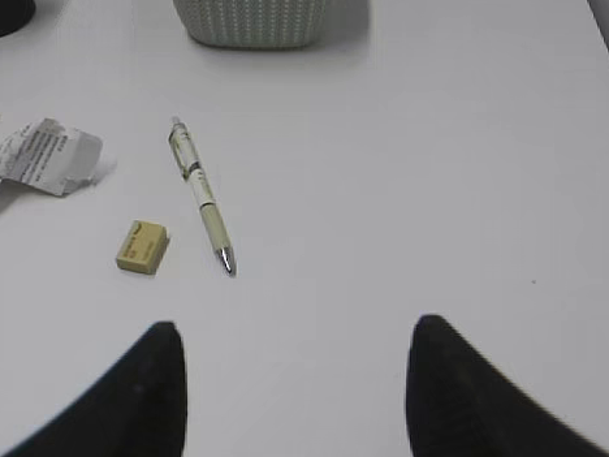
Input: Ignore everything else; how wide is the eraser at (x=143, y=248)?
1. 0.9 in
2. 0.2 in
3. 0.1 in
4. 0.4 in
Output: 1
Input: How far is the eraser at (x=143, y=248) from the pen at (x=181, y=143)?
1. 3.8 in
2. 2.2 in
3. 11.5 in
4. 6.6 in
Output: 1
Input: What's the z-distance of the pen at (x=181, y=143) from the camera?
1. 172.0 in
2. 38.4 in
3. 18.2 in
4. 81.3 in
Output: 3
